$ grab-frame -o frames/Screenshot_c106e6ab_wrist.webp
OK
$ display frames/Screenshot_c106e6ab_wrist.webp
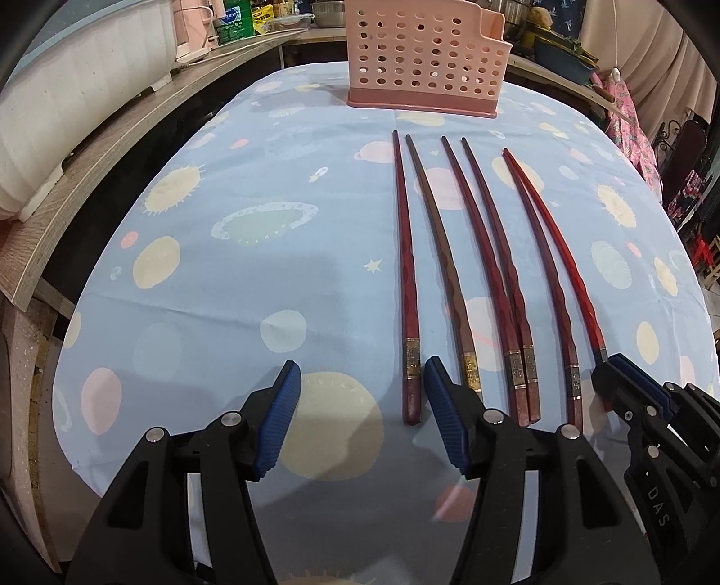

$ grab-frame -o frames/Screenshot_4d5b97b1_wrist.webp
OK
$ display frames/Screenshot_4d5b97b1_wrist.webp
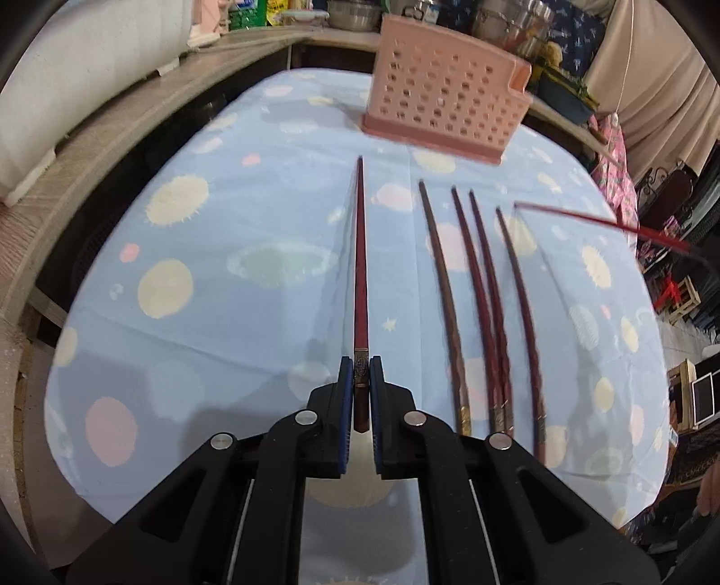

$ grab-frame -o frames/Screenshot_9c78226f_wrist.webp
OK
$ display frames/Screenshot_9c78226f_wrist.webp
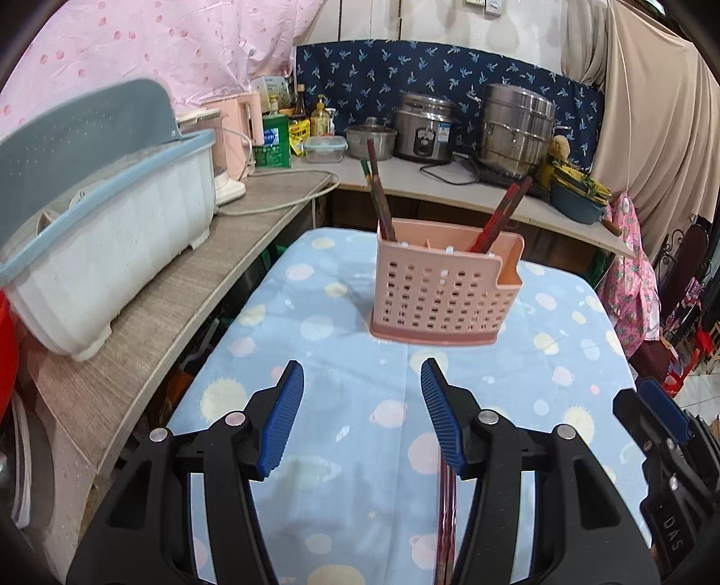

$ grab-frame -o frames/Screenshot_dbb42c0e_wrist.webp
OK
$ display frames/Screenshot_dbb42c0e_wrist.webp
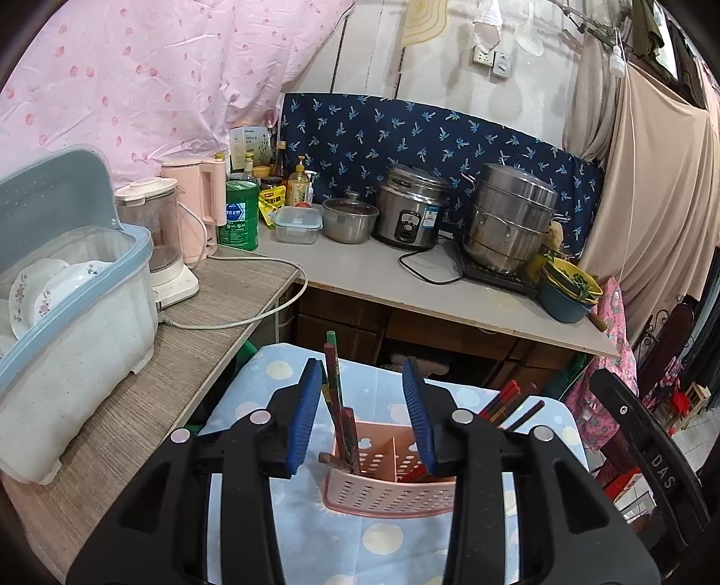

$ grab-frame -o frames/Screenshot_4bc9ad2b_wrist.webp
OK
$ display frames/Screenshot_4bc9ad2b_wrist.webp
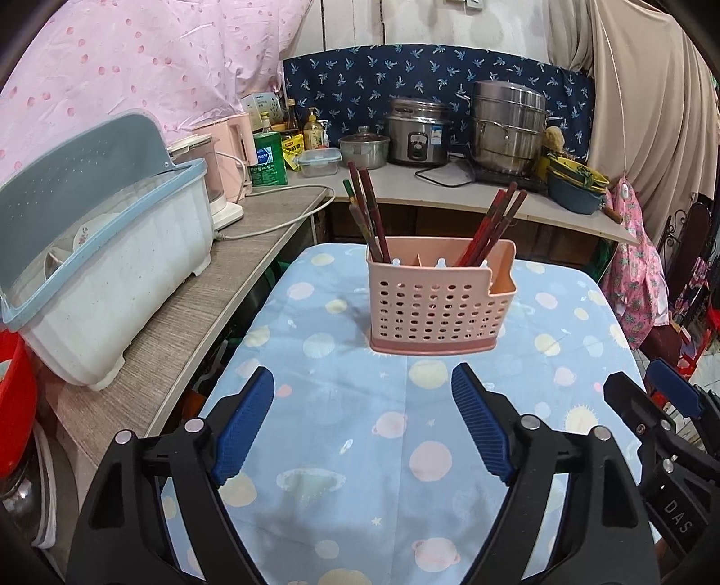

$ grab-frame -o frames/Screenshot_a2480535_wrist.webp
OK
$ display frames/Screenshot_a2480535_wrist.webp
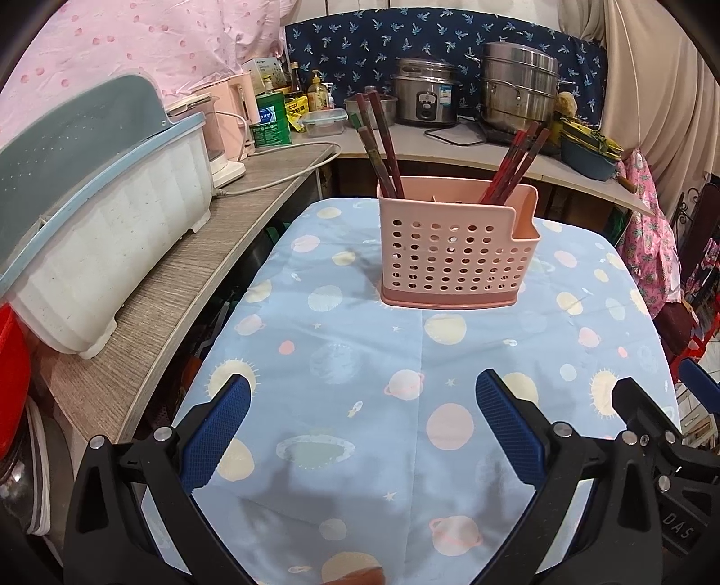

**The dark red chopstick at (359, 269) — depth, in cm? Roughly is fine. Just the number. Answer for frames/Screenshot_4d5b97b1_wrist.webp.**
17

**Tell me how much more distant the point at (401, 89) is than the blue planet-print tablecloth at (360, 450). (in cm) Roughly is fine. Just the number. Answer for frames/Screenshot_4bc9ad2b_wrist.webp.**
68

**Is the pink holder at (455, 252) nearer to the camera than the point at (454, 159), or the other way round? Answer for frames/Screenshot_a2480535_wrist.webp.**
pink holder at (455, 252)

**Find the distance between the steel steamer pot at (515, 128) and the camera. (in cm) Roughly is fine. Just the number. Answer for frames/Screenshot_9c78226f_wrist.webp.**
67

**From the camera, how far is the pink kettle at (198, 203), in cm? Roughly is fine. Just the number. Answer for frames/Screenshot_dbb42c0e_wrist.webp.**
51

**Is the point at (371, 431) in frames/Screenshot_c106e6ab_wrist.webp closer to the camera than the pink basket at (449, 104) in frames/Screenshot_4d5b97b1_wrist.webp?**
yep

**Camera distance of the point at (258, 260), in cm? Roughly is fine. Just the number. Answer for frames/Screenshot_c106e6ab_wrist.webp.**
16

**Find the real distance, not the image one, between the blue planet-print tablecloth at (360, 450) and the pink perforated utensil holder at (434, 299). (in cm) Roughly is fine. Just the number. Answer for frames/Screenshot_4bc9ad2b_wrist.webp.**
19

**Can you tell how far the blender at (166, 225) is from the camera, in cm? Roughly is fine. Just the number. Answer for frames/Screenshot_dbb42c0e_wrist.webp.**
43

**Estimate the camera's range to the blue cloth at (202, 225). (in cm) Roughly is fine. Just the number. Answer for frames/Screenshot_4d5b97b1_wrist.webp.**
18

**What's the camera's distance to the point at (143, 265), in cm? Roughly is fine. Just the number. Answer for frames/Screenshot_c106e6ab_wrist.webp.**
16

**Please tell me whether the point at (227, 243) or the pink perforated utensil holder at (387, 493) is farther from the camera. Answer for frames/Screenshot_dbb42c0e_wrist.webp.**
point at (227, 243)

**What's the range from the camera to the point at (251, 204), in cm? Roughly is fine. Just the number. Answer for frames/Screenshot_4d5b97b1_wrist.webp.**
20

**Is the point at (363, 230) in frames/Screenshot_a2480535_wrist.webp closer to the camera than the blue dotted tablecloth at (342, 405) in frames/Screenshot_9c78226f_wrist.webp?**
nope

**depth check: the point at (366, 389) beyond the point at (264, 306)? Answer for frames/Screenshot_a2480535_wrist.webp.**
nope

